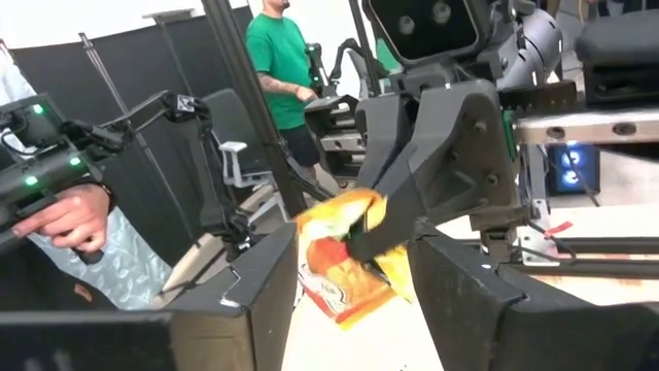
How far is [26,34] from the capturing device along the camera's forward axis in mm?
1993

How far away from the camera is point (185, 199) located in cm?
283.8

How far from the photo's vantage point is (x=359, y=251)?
0.389 ft

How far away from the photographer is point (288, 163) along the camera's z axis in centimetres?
63.7

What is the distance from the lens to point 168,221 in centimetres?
265.4

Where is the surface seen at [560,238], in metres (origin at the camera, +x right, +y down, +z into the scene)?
(0.396, 0.093, 0.564)

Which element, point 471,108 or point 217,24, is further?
point 217,24

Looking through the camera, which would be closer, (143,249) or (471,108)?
(471,108)

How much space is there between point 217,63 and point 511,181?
10.896 feet

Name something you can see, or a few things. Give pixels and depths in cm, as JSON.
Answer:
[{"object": "sachet", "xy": [345, 263], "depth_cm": 12.1}]

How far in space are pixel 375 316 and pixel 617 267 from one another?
1.224 ft

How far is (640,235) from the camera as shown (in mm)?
541

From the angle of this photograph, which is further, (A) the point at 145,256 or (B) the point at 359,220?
(A) the point at 145,256

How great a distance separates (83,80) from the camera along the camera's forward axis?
2.160 m

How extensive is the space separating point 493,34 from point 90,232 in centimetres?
50.4

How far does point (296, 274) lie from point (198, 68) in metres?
3.185

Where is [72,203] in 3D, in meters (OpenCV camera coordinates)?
(-0.329, 0.026, 0.429)

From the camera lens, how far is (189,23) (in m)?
2.877
